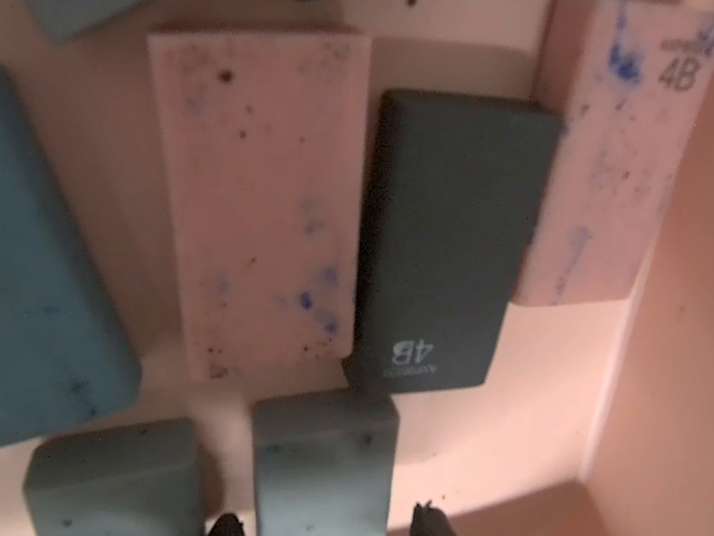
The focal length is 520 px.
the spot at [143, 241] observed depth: 71mm.
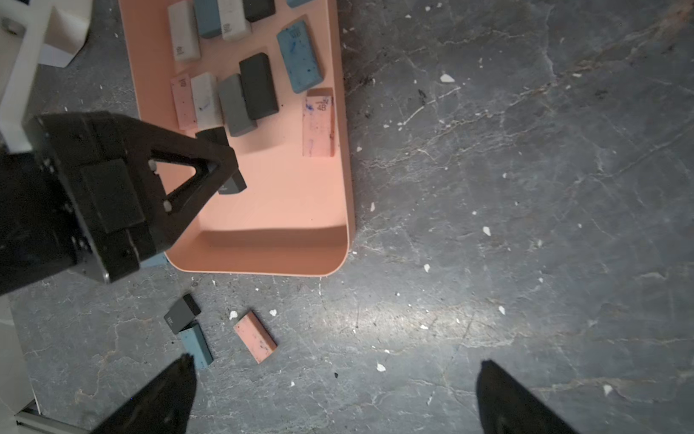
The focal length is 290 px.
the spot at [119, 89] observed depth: 308mm.
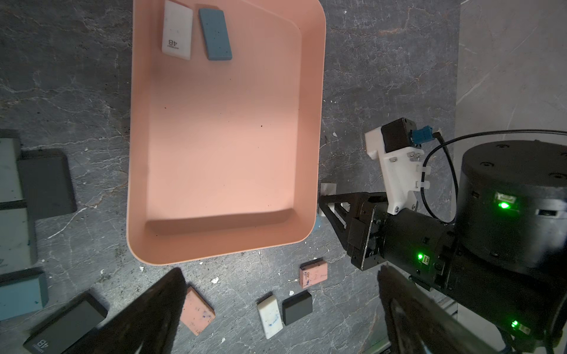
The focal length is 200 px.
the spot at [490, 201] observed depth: 117mm.
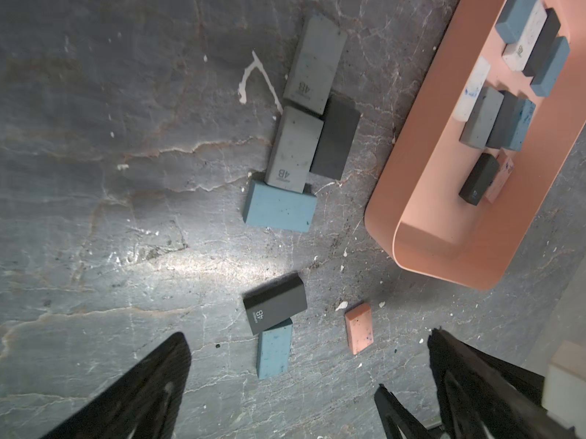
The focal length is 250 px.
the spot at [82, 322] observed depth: 144mm.
